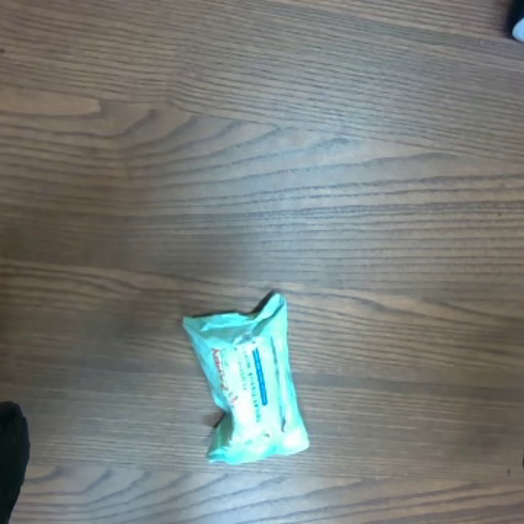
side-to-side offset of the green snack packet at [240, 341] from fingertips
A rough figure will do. 22mm to the left
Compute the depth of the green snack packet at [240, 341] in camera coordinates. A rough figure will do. approximately 350mm
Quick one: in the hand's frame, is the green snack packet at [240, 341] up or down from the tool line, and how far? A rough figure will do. 133mm down
